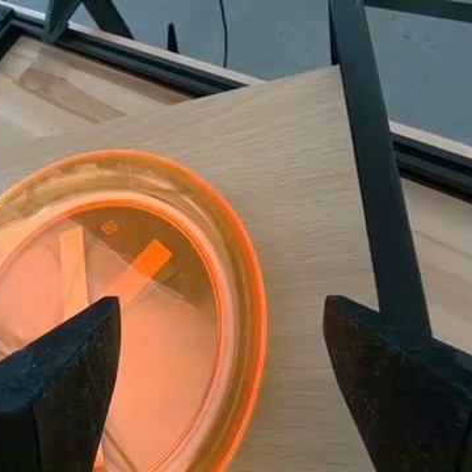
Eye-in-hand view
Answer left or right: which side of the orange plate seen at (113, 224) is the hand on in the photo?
Right
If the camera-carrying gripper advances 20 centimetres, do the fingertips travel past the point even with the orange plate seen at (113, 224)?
Yes
